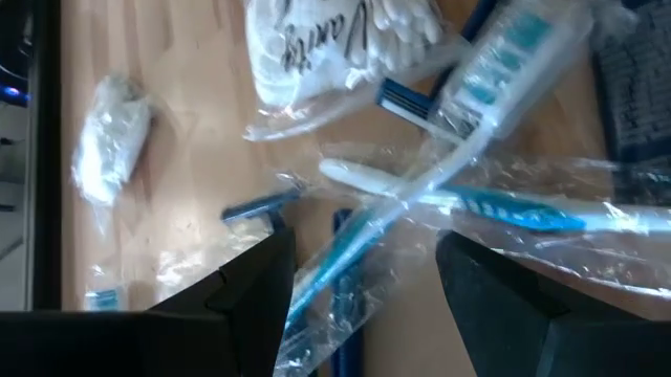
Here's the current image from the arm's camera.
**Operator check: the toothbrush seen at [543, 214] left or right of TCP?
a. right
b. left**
a

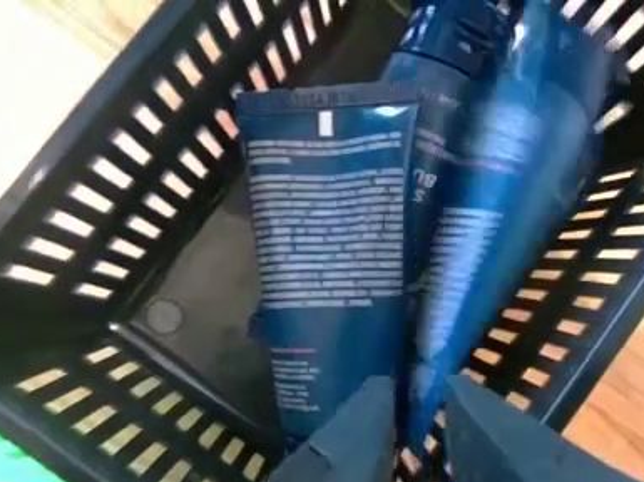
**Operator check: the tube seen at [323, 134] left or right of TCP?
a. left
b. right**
a

